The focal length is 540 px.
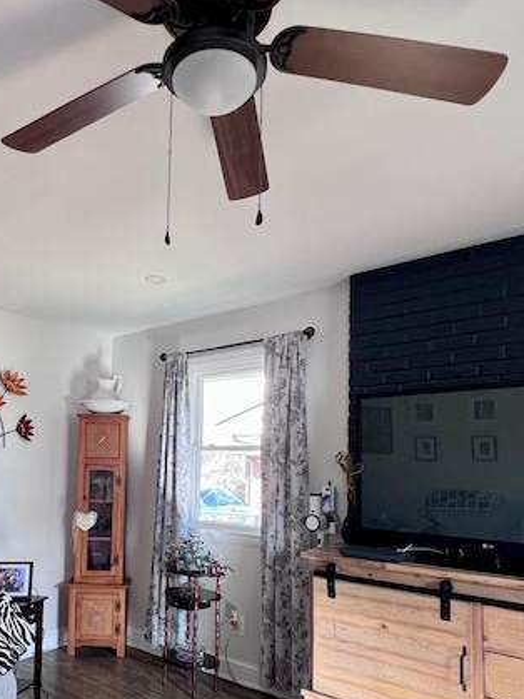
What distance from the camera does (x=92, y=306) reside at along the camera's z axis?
361 cm

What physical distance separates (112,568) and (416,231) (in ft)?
9.26

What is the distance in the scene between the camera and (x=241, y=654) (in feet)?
10.6

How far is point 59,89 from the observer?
1638 mm

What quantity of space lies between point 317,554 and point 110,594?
1.81 meters

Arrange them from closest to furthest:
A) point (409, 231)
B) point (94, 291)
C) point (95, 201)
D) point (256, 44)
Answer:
point (256, 44)
point (95, 201)
point (409, 231)
point (94, 291)

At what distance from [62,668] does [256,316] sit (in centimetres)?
268

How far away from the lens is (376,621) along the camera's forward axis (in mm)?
2325

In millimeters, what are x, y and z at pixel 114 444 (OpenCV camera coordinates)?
(-1113, 728, 3763)

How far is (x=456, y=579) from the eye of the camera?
86.1 inches

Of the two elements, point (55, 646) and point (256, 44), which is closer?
point (256, 44)

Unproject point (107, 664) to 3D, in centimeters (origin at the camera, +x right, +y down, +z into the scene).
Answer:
(-105, 216, 322)

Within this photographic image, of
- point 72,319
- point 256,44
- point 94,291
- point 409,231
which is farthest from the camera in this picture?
point 72,319

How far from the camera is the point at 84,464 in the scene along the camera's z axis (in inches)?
145

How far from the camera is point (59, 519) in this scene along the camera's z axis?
12.4ft

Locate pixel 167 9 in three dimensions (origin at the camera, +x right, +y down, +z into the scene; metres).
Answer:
(-0.20, -0.63, 1.14)

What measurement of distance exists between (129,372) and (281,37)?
338 centimetres

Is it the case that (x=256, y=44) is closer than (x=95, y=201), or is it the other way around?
(x=256, y=44)

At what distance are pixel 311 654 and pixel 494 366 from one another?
1615 millimetres

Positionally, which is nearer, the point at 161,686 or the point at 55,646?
the point at 161,686

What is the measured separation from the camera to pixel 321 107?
5.92ft

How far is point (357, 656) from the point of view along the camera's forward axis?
7.65 ft

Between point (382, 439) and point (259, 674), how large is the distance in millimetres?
1652
